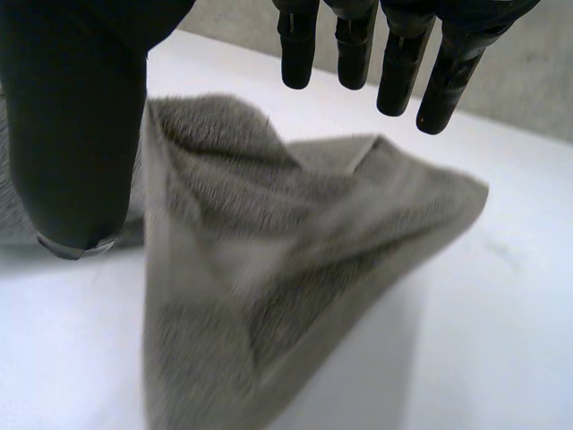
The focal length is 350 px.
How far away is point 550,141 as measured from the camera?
1.826 ft

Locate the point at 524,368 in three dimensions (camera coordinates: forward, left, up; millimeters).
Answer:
(215, -148, -96)

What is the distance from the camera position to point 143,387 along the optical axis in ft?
0.577

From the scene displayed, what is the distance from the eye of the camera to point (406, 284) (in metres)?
0.255

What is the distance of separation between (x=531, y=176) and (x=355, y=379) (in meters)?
0.383

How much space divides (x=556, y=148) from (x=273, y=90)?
0.443 m

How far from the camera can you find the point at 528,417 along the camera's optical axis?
0.630ft

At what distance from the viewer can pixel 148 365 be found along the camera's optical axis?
183mm

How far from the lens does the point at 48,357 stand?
0.178m

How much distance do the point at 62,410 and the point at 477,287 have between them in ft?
0.887

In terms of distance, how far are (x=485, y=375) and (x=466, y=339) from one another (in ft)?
0.079

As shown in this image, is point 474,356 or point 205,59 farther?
point 205,59

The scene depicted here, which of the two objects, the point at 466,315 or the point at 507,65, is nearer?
the point at 466,315

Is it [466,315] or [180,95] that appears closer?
[466,315]

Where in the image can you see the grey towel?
(269,233)

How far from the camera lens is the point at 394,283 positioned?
25.5 centimetres

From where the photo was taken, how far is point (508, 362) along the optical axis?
0.711ft

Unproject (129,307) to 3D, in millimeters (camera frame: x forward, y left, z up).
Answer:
(208, 91, -57)
